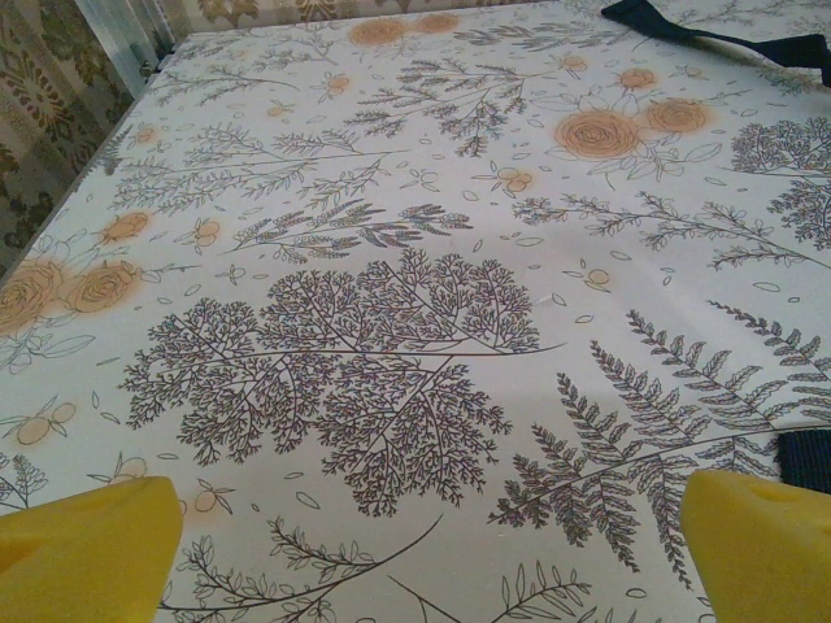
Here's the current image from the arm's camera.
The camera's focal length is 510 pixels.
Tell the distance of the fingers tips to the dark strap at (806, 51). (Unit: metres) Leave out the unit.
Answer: 0.293
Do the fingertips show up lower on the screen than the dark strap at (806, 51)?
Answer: yes
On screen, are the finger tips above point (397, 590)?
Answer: yes
